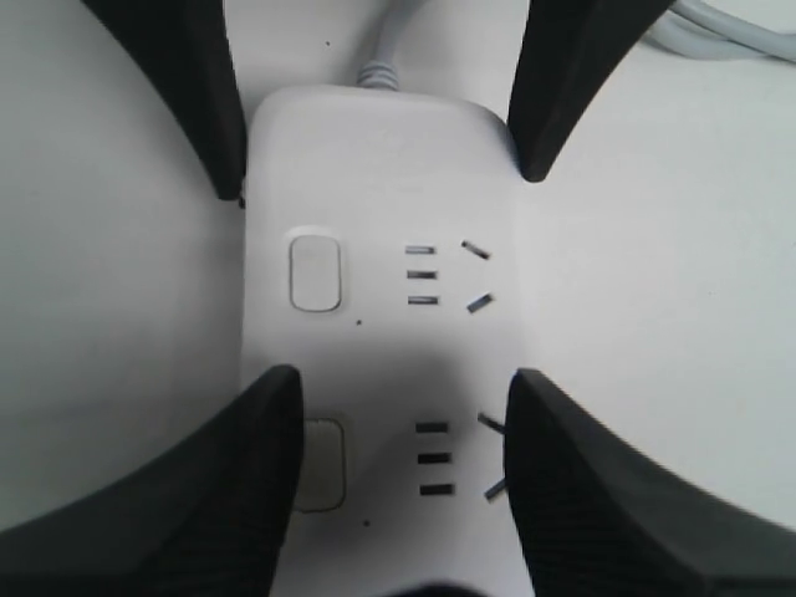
Question: What planar move lines the claw up with the switch at pixel column 316, row 292, no forward motion?
Answer: left by 2.0 cm, then up by 2.0 cm

Question: After a 1.6 cm push forward along its pointing axis, is the end effector still shy of the switch at pixel column 316, row 292?
Answer: yes

